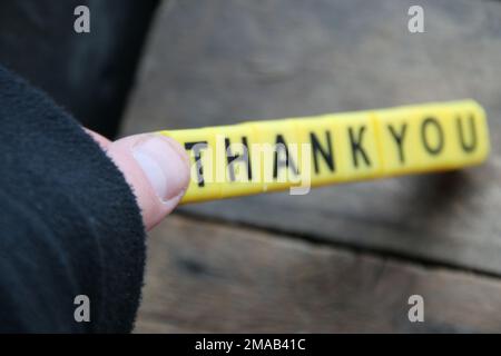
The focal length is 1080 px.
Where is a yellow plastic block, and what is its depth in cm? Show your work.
Pixel: (332, 149)
Endpoints: (192, 165), (488, 131)
Apparent span = √((488 - 192)² + (165 - 131)²) = 298 px
Real span ≈ 7.3 cm
Distance = focal length × real span / apparent span = 1080 × 7.3 / 298 = 26.5 cm
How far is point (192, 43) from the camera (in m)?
0.307
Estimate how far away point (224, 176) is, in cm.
25.1
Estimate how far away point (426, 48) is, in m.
0.301
